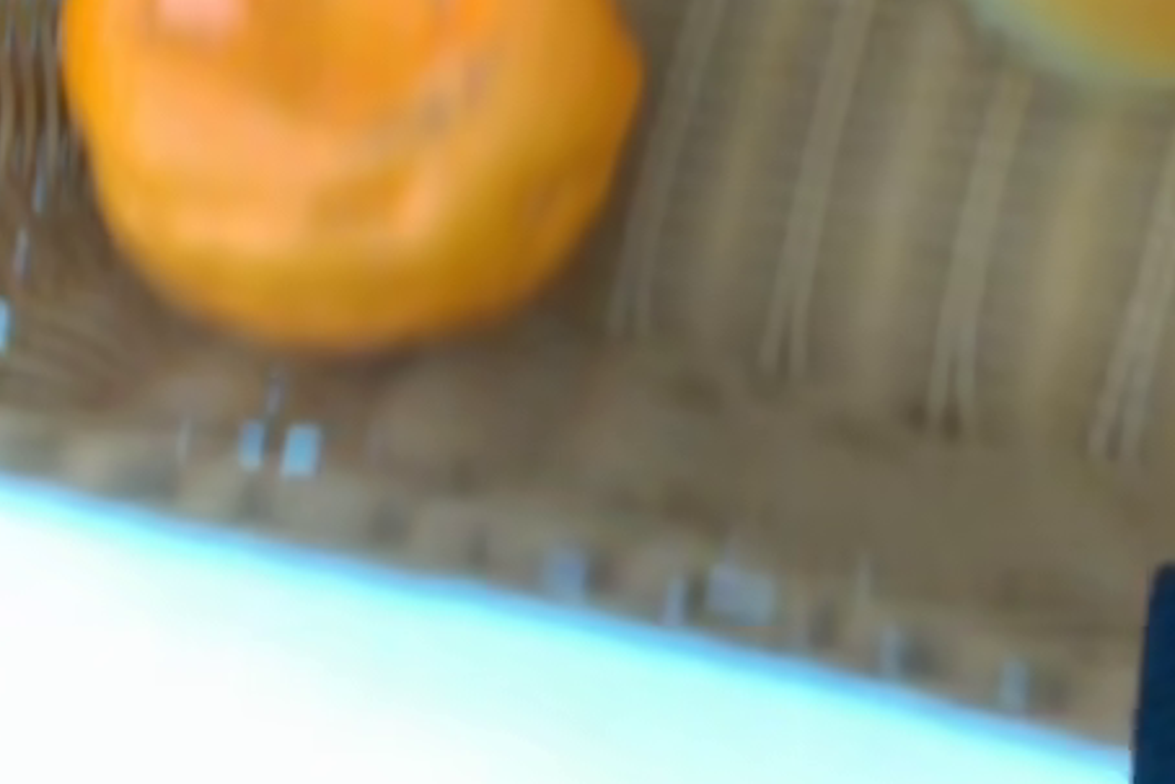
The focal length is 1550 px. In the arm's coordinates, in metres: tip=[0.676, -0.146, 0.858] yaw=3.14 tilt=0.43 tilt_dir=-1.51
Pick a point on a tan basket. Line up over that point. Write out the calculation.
Tan basket: pixel (933, 342)
Spot straight below the gripper: (540, 560)
Gap right in the image ≈ 0.061 m
Gap up in the image ≈ 0.023 m
Image right, in the arm's axes = (cos(yaw), sin(yaw)) = (cos(3.14), sin(3.14)) = (-1.000, 0.002)
Image up, in the arm's axes = (-sin(yaw), cos(yaw)) = (-0.002, -1.000)
Move = gap right × image right + gap up × image up = 0.061 × (-1.000, 0.002) + 0.023 × (-0.002, -1.000) = (-0.061, -0.023) m
New position = tip + move = (0.676, -0.146) + (-0.061, -0.023) = (0.615, -0.169) m
Distance to move = √((-0.061)² + (-0.023)²) = 0.065 m
Already lined up (within 0.02 m)? 0.065 ≥ 0.02, so no
